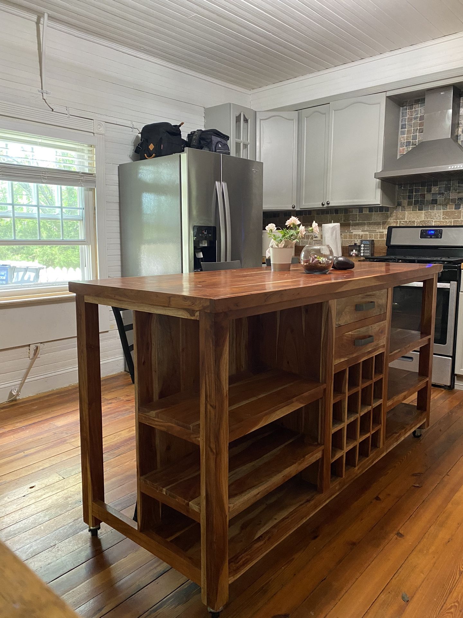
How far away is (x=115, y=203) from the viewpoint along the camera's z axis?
3.96 m

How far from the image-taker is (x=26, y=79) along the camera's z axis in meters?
3.24

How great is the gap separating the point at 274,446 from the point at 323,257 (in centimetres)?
85

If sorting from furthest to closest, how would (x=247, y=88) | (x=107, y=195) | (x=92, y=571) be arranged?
(x=247, y=88) > (x=107, y=195) > (x=92, y=571)

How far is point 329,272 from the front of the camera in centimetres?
220

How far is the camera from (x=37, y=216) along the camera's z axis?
11.5 ft

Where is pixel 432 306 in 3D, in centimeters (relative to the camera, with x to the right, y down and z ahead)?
(119, -2, 269)

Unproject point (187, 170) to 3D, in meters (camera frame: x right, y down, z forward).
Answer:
(-0.33, -1.04, 3.45)

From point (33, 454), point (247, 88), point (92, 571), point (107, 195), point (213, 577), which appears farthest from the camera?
point (247, 88)

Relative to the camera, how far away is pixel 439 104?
3824 mm

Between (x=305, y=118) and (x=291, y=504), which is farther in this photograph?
(x=305, y=118)

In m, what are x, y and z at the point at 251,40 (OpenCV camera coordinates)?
(0.17, -2.20, 3.75)

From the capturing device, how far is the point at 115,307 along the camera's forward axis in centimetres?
194

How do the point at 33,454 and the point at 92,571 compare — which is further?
the point at 33,454

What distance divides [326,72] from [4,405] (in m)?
4.10

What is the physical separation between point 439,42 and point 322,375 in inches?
135

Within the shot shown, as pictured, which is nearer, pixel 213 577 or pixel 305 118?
pixel 213 577

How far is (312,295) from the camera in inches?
61.6

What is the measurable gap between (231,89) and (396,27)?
1845 mm

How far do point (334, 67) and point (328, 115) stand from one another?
1.50ft

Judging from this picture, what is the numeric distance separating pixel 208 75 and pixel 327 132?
4.30ft

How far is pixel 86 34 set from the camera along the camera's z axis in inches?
139

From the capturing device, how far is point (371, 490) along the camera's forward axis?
2.16 meters
